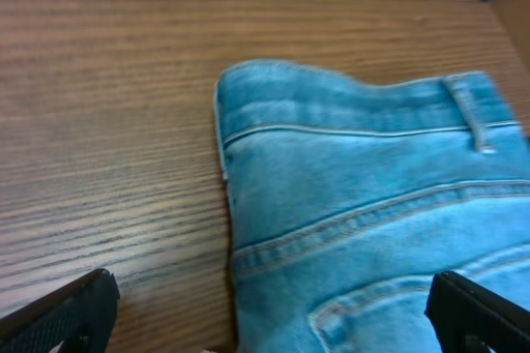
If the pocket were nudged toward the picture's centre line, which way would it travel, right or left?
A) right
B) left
B)
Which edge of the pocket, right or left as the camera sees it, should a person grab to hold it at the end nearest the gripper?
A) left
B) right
A)
